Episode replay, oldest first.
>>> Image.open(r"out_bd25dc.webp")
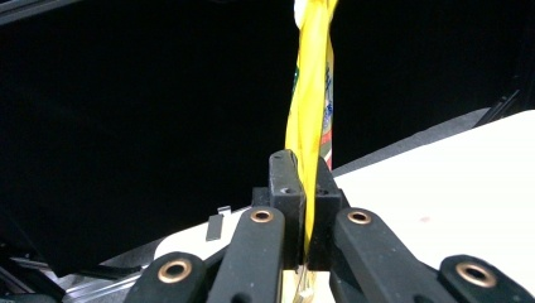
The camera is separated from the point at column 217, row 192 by 979 millimetres.
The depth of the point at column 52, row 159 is 814 millimetres.
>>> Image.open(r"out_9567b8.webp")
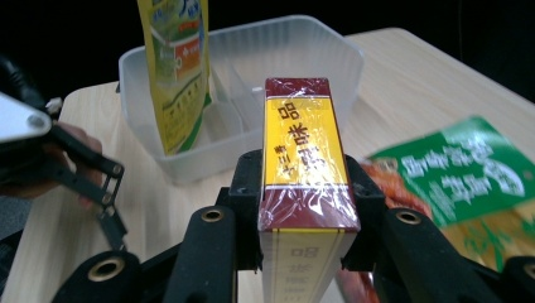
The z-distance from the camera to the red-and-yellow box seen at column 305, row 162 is 75 millimetres.
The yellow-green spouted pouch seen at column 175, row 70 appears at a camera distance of 230 millimetres.
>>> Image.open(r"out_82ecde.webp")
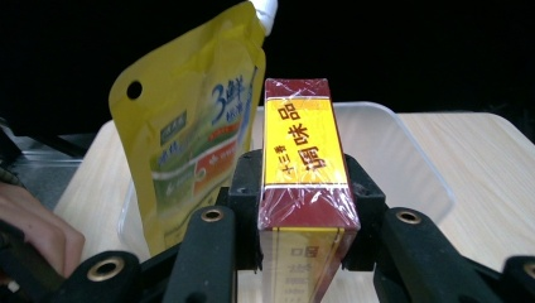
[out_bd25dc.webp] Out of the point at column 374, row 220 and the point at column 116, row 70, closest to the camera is the point at column 374, row 220.
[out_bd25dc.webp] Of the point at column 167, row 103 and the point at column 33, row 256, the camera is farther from the point at column 33, row 256.
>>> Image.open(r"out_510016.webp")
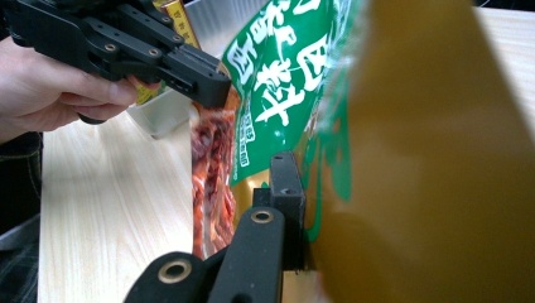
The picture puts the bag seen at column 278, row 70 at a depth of 136 millimetres.
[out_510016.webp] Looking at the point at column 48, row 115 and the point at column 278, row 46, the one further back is the point at column 48, row 115.
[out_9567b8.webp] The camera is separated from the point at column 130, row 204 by 272 millimetres.
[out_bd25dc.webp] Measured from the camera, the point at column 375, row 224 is 67 millimetres away.
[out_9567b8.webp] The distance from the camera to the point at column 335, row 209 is 66 millimetres.
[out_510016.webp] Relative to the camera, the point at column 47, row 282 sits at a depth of 228 millimetres.
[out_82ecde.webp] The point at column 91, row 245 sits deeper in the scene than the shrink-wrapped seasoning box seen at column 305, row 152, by 186 millimetres.
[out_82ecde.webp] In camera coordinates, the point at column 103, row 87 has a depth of 931 millimetres.
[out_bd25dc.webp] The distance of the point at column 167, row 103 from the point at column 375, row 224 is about 797 millimetres.
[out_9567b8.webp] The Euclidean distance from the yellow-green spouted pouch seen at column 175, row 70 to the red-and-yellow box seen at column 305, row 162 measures 191 millimetres.
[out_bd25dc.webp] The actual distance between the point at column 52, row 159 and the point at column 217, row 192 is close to 509 millimetres.
